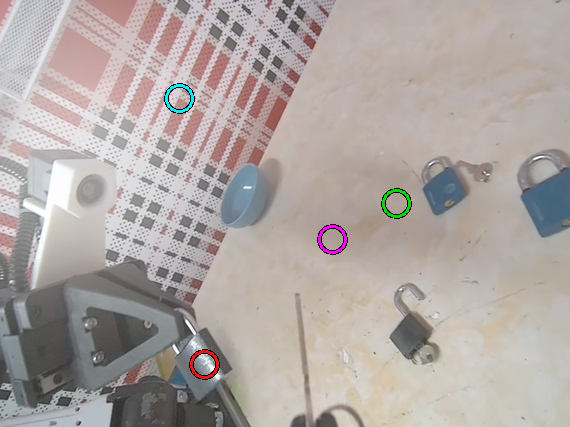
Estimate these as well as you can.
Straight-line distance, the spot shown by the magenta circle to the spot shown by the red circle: 0.321 meters.
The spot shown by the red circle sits 0.218 meters from the camera.
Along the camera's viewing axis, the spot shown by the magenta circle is 0.515 meters out.
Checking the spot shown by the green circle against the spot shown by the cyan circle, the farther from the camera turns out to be the spot shown by the cyan circle.
